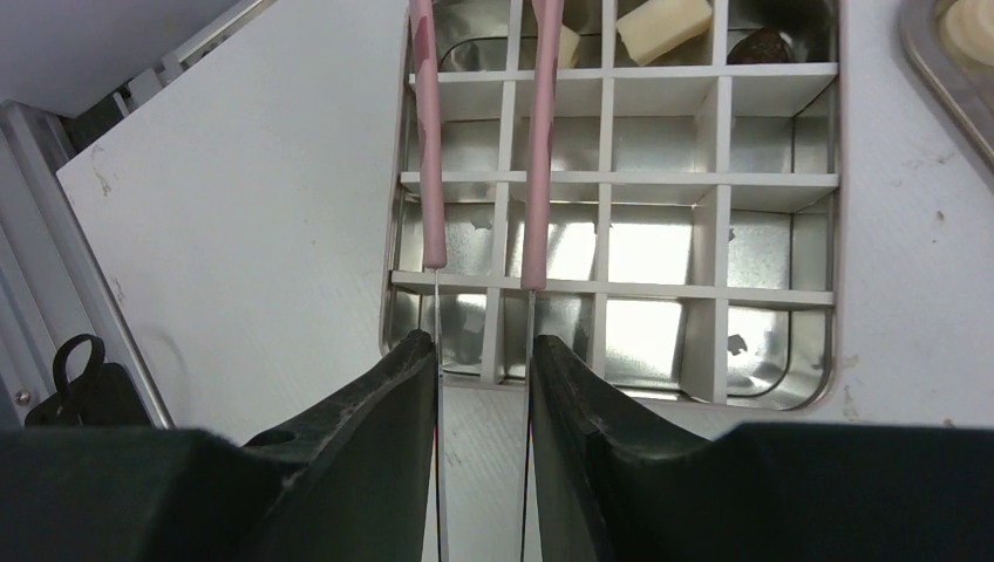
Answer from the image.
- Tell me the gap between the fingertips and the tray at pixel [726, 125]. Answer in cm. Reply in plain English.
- The gap from the gripper tips to the tray at pixel [726, 125] is around 13.7 centimetres.
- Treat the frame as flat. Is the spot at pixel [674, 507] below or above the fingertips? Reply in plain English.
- In the frame, the spot at pixel [674, 507] is below the fingertips.
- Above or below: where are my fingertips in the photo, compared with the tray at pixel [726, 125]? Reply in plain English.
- The fingertips appear below the tray at pixel [726, 125] in the photo.
